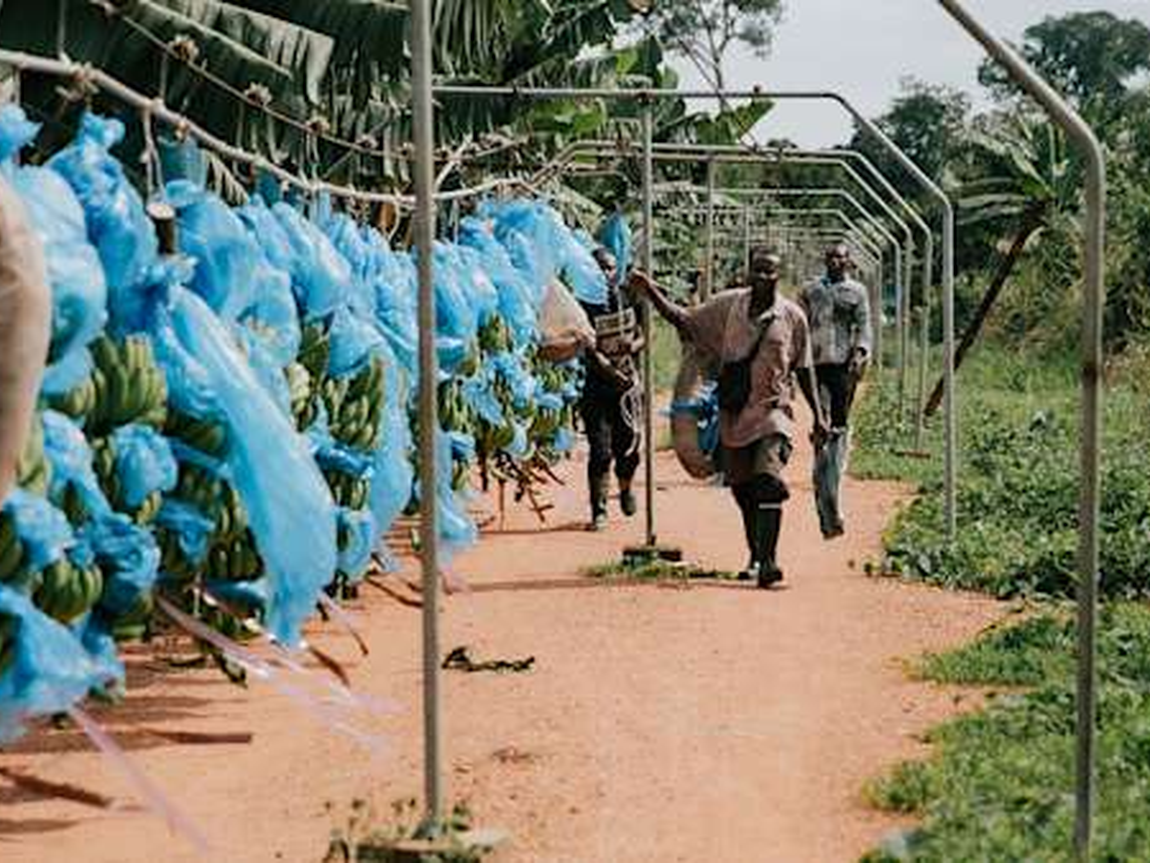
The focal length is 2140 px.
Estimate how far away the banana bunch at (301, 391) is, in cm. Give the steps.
Edge pixels: (295, 360), (303, 431)
True size ≈ 26.0 cm
Apparent size = √((303 - 295)² + (431 - 360)²) = 71 px
Distance = focal length · true size / apparent size = 2140 · 26.0 / 71 = 783.7 cm
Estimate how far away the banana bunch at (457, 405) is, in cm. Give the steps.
Edge pixels: (452, 378), (456, 431)
True size ≈ 28.5 cm
Apparent size = √((456 - 452)² + (431 - 378)²) = 53 px
Distance = focal length · true size / apparent size = 2140 · 28.5 / 53 = 1150.8 cm
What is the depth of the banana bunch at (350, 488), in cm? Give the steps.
Edge pixels: (327, 483), (370, 483)
True size ≈ 16.2 cm
Apparent size = 370 - 327 = 43 px
Distance = focal length · true size / apparent size = 2140 · 16.2 / 43 = 806.2 cm
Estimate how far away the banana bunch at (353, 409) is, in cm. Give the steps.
Edge pixels: (366, 361), (366, 450)
True size ≈ 35.1 cm
Apparent size = 450 - 361 = 89 px
Distance = focal length · true size / apparent size = 2140 · 35.1 / 89 = 844.0 cm
